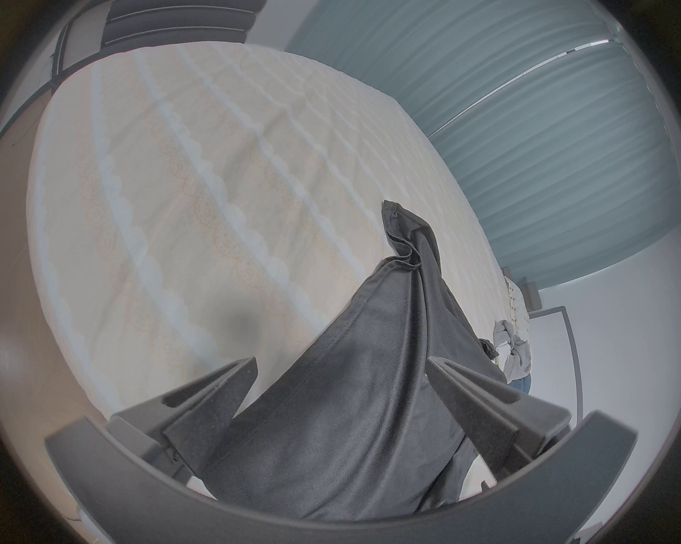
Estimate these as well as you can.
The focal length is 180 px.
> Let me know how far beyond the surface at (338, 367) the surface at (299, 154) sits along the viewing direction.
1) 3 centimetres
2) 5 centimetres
2
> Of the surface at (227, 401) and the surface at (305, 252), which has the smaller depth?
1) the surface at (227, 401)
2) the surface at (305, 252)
1
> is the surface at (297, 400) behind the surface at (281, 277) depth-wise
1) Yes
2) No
2
